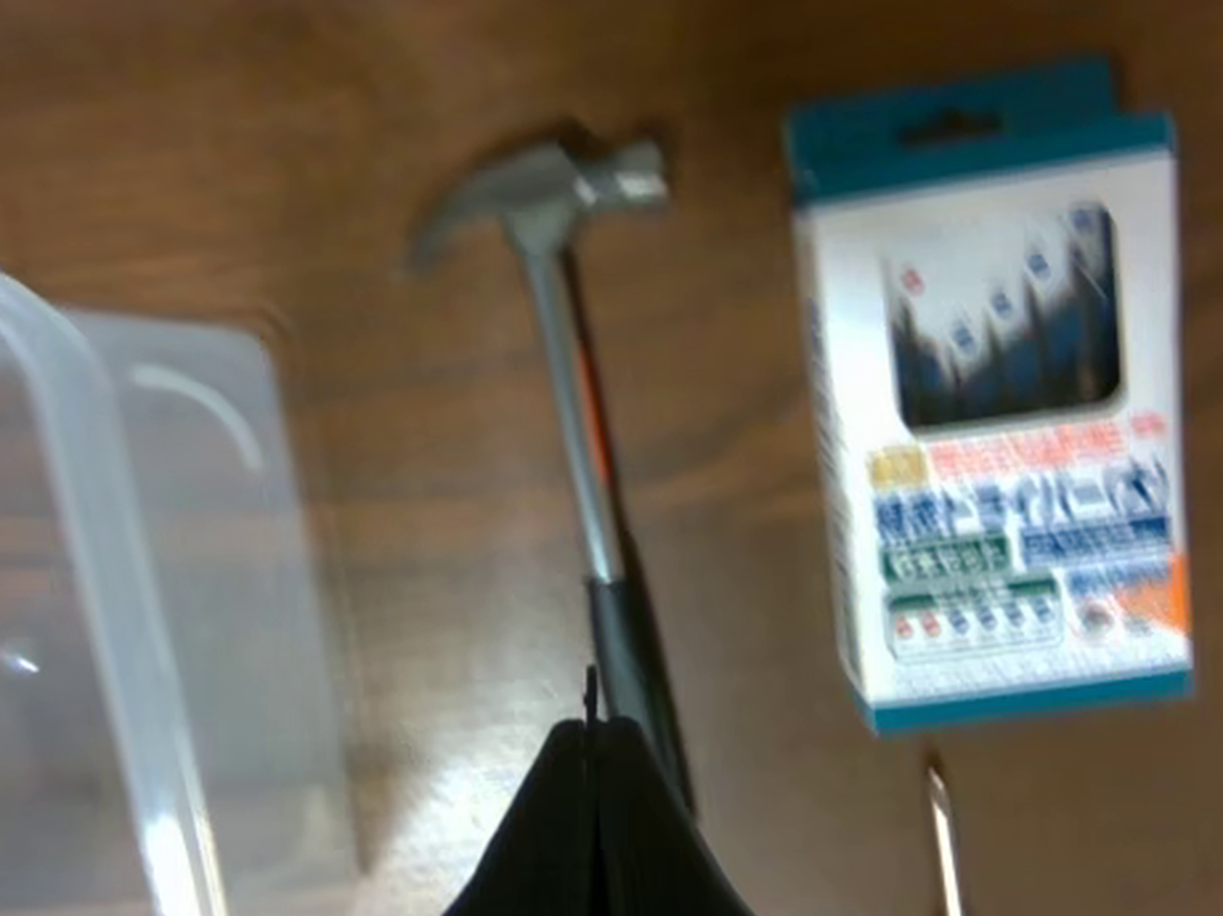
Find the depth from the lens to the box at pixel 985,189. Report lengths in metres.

It's 0.182 m away.

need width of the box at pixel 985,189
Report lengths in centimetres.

7.7 cm wide.

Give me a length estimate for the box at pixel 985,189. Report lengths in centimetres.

It measures roughly 14.7 cm.

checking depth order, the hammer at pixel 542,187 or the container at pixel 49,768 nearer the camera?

The hammer is the nearer one.

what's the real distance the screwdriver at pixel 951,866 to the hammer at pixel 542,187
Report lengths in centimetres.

Around 20.6 cm.

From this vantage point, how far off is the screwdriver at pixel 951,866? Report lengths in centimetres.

Looks like 23.1 cm.

